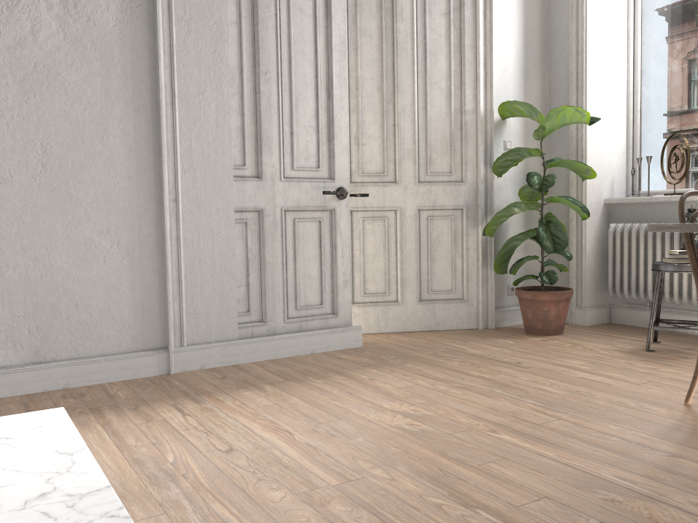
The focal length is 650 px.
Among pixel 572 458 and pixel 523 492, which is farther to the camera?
pixel 572 458

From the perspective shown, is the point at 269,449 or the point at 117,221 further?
the point at 117,221

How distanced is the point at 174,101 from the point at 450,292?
233cm

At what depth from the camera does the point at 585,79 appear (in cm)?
467

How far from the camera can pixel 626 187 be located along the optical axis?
4953mm

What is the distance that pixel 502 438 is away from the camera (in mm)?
2382

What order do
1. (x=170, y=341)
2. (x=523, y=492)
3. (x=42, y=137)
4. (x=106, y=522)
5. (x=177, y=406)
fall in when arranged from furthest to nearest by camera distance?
(x=170, y=341) → (x=42, y=137) → (x=177, y=406) → (x=523, y=492) → (x=106, y=522)

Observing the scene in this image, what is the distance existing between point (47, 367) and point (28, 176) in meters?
0.94

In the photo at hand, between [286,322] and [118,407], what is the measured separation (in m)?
1.25

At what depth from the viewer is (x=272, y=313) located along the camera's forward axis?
3885 mm

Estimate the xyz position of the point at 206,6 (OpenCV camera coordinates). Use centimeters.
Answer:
(-78, -140, 358)

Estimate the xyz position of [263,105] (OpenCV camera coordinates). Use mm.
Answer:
(-497, -915, 3796)

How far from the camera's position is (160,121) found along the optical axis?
3.44 meters

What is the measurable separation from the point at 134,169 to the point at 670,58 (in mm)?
3790

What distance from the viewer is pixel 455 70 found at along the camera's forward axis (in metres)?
4.61

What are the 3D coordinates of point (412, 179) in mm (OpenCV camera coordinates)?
(449, -587, 4597)

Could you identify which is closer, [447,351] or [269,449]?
[269,449]

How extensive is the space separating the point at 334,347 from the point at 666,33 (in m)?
3.30

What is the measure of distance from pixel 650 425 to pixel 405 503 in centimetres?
119

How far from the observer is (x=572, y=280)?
190 inches

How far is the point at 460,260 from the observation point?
4.70 metres

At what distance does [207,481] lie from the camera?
6.75ft

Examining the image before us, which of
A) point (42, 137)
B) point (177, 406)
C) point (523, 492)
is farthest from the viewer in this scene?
point (42, 137)
